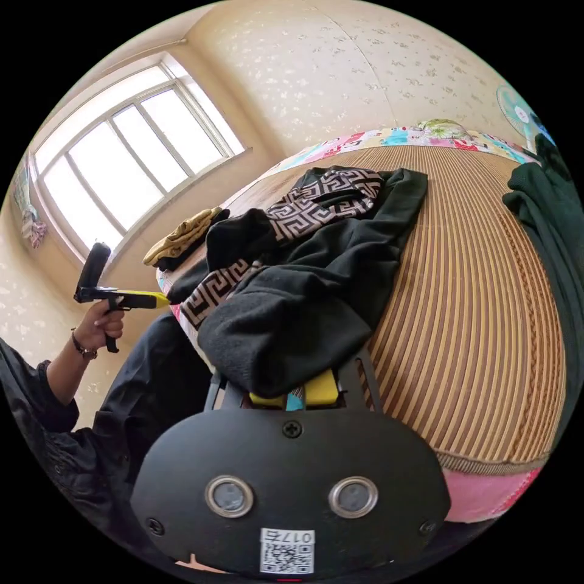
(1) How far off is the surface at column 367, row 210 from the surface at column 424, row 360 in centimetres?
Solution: ~22.4 cm
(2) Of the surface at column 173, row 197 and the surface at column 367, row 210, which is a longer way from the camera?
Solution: the surface at column 173, row 197
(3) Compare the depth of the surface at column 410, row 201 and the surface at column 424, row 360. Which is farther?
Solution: the surface at column 410, row 201
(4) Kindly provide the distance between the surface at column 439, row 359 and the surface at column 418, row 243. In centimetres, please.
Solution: ~14.2 cm
